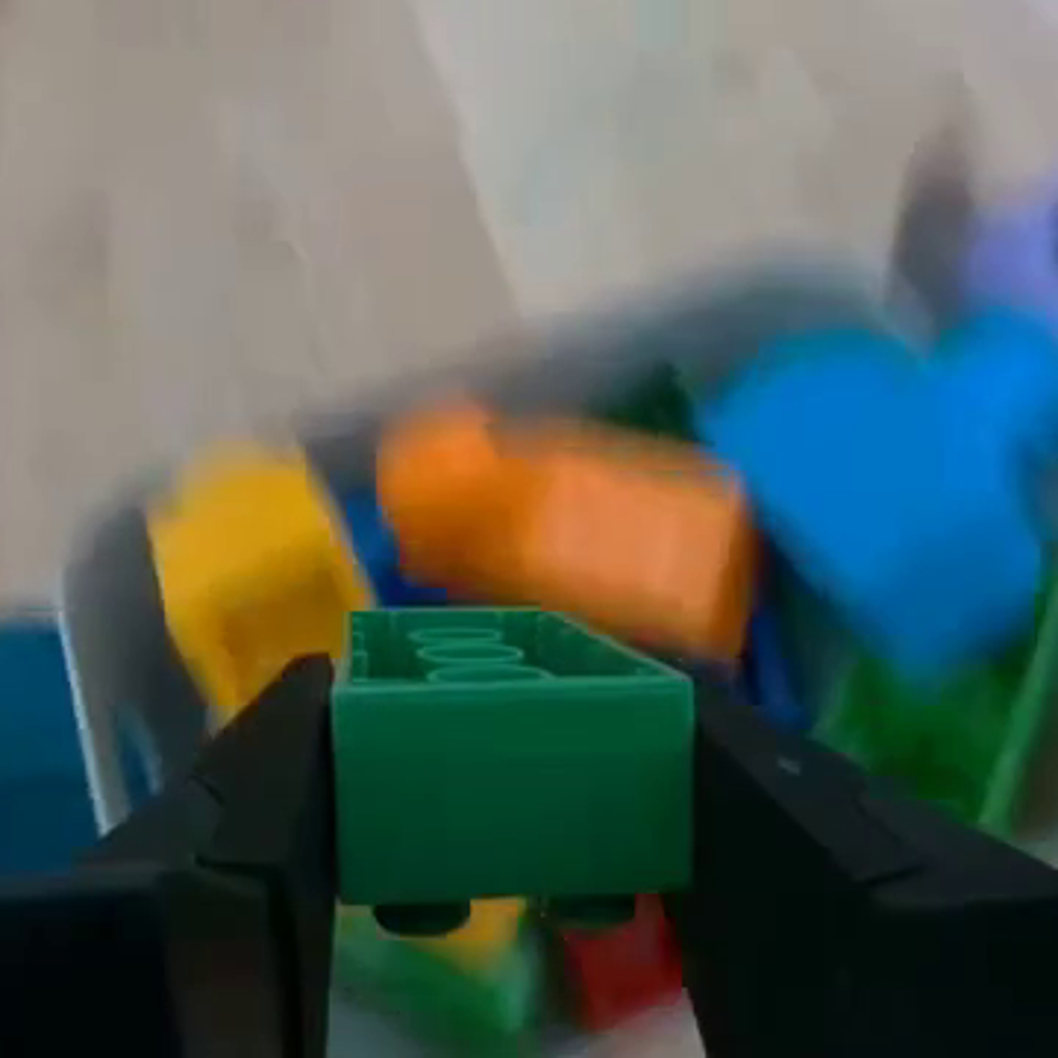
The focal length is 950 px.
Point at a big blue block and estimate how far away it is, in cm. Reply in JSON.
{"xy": [886, 445], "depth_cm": 16.8}
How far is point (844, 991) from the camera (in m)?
0.062
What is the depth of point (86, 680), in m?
0.187
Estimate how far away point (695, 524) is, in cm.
17.8
